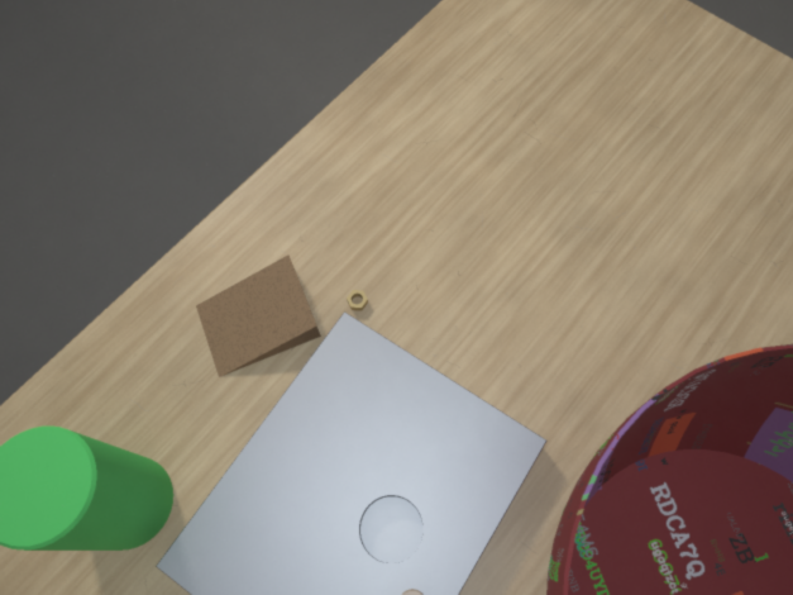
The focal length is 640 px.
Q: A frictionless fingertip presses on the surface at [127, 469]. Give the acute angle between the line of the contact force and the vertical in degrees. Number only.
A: 90
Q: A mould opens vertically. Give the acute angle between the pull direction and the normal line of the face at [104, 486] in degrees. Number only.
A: 90
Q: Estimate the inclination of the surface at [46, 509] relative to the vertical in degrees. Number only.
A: 90
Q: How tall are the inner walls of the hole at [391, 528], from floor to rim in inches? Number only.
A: 0.4
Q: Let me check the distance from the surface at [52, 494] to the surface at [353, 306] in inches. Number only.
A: 6.2
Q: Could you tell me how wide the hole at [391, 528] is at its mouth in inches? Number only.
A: 1.1
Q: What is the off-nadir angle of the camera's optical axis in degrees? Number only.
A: 21
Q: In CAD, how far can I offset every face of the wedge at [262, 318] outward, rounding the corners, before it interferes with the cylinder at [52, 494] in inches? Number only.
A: 1.9
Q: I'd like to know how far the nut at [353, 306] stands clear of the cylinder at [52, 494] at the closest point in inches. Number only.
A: 4.7
